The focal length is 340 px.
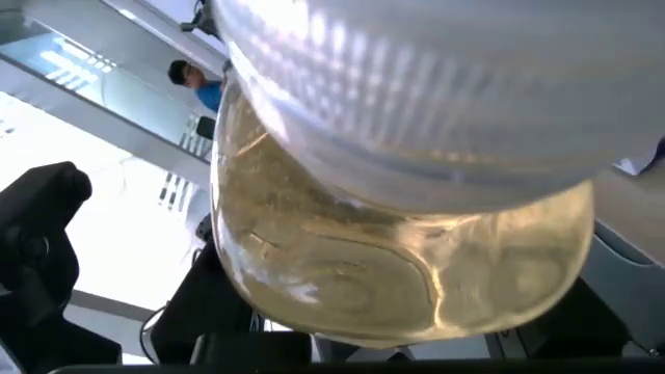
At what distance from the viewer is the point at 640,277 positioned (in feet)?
3.08

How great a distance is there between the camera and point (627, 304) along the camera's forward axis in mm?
932

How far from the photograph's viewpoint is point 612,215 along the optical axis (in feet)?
1.45

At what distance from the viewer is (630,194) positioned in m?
0.44

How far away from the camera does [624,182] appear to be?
0.45 meters

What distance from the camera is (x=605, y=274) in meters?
1.00

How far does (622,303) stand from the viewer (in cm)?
93.7

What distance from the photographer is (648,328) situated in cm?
87.1

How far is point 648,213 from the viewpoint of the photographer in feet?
1.36
